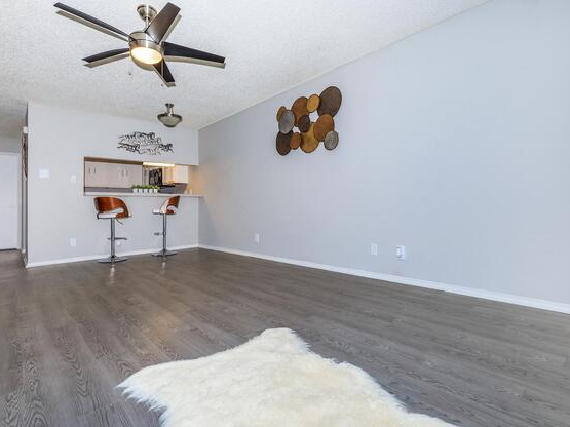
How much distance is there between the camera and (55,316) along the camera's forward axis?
239 centimetres

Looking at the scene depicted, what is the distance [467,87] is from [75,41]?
3.79 m

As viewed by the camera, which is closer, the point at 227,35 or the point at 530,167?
the point at 530,167

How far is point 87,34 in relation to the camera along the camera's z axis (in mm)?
3019

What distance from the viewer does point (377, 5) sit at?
8.58 ft

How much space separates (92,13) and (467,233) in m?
3.77

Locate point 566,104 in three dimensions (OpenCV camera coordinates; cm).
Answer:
(210, -82, 222)

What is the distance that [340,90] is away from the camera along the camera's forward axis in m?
3.75

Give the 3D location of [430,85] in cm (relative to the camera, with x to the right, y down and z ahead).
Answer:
(143, -125, 295)

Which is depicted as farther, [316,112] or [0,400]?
[316,112]

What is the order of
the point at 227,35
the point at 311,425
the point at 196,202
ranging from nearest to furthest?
the point at 311,425
the point at 227,35
the point at 196,202

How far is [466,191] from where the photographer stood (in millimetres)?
2707

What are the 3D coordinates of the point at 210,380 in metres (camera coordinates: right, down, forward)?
(-0.33, 0.75, 1.38)

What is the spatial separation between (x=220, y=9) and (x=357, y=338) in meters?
2.82

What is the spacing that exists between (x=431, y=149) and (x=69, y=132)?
537cm

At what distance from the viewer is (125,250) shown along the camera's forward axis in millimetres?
5620

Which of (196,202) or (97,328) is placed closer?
(97,328)

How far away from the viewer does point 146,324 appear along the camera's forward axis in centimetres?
217

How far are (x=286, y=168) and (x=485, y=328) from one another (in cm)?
320

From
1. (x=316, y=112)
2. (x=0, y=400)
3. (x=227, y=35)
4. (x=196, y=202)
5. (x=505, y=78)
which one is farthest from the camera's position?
(x=196, y=202)

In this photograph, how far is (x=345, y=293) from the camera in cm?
288

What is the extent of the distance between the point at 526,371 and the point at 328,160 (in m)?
2.93

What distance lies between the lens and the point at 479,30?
8.65 feet
